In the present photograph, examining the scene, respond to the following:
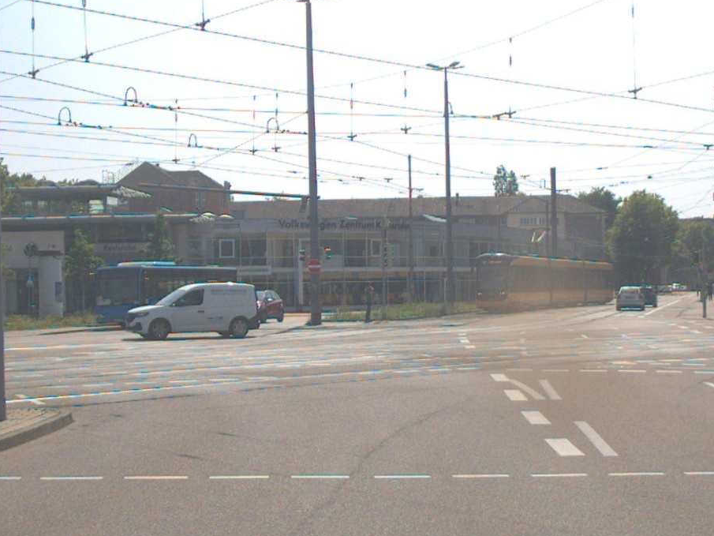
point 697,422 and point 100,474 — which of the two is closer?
point 100,474

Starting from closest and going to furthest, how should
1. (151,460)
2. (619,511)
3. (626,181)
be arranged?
(619,511) → (151,460) → (626,181)

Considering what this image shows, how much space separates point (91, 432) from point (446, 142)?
63991 millimetres

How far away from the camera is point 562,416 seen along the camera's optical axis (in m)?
16.0

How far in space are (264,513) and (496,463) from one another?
3280 mm

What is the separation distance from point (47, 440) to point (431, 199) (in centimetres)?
5482

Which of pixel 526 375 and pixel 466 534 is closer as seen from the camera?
pixel 466 534

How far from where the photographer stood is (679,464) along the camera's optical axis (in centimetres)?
1174

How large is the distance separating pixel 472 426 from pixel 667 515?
6147 mm

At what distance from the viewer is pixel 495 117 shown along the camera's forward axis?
3169cm

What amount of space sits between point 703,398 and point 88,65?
12230mm

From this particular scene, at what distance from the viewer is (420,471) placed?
11.3 metres

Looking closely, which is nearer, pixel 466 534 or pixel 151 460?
pixel 466 534

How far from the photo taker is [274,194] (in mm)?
56128

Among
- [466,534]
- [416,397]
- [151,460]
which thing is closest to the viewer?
[466,534]

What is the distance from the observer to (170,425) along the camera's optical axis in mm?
14958

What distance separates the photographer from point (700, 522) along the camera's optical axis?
8577mm

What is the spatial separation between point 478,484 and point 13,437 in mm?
4972

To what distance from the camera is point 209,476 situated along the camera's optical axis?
35.8 feet

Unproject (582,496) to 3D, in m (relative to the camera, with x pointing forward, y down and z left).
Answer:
(9.69, 1.66, -1.73)

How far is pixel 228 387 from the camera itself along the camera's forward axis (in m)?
20.0

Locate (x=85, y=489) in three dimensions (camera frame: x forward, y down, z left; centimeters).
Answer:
(1016, 167, 215)

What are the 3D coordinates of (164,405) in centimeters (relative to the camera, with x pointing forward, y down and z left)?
(1728, 177, 260)
